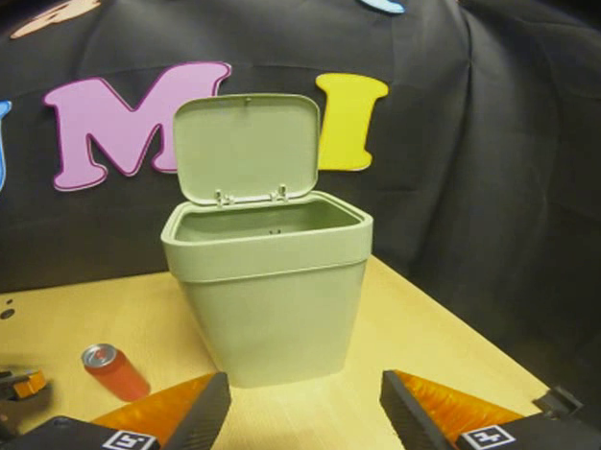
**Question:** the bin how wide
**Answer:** approx. 21 cm

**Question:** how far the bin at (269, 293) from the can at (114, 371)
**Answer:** approx. 25 cm

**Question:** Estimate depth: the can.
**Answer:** approx. 32 cm

